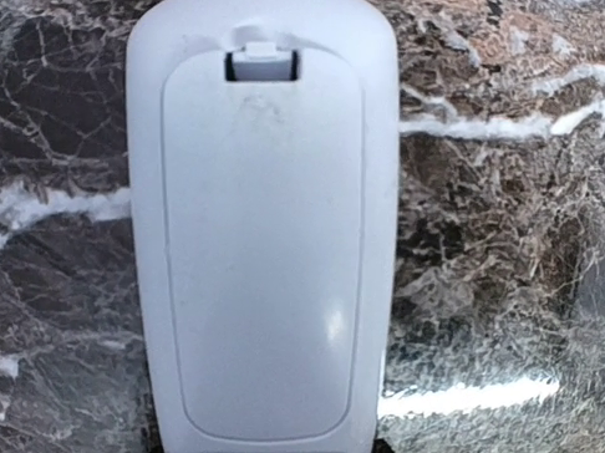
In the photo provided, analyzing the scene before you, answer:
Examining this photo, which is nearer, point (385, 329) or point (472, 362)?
point (385, 329)

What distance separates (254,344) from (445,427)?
0.064m

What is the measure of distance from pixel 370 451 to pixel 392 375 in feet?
0.063

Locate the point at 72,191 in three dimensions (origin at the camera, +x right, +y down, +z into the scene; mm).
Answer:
(-45, -7, 76)

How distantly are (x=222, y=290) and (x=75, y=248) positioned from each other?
0.040 metres

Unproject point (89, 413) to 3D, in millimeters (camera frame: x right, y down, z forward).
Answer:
(-50, 45, 86)

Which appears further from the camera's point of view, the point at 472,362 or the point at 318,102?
the point at 472,362

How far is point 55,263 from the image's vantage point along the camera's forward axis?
0.078m

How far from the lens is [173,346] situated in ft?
0.202

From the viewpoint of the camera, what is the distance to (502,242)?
0.087m

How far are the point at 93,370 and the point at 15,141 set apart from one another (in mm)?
53

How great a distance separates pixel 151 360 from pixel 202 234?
0.083ft

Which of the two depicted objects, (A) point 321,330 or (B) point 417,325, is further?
(B) point 417,325

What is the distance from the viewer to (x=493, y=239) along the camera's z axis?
8.6 centimetres

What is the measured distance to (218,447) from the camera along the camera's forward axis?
6.5cm

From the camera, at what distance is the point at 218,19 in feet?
0.178

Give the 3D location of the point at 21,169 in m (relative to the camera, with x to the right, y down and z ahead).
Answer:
(-0.057, -0.012, 0.074)

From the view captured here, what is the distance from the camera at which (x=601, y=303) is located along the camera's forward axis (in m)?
0.093

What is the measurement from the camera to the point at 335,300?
6.1cm

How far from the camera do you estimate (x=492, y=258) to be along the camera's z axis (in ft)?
0.286

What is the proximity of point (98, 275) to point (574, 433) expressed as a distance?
138mm
